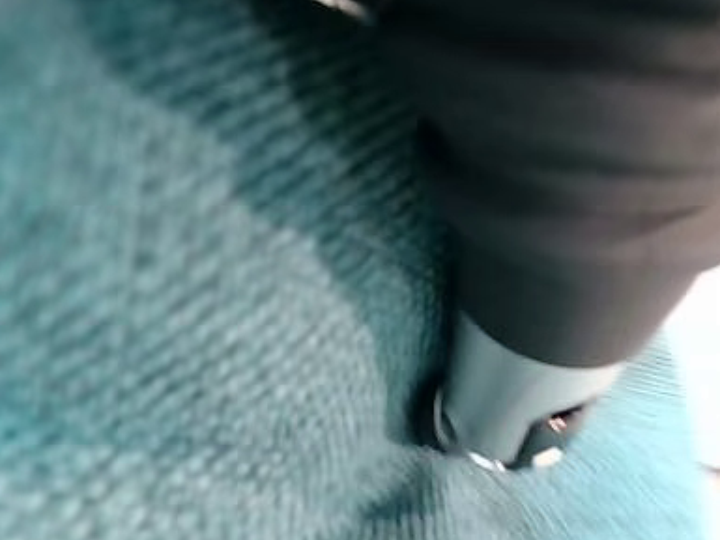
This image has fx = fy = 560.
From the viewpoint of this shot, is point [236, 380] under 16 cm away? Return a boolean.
True
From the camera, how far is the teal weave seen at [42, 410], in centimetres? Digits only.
5.8
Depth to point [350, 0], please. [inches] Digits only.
2.9
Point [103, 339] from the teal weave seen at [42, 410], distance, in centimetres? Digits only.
0.9
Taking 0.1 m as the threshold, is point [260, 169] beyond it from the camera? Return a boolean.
False
